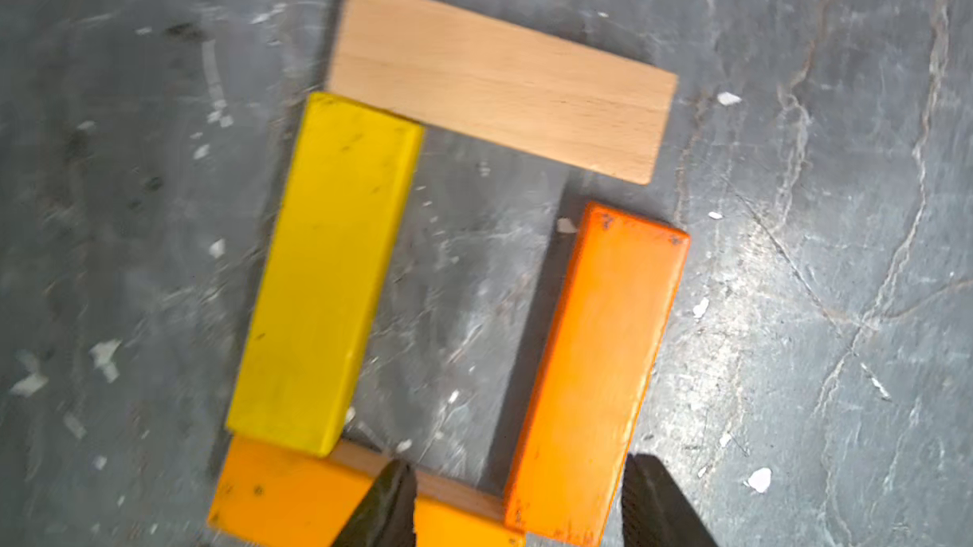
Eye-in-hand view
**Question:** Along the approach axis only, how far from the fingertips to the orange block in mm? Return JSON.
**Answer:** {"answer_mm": 48}

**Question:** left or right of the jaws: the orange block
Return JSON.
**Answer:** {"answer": "right"}

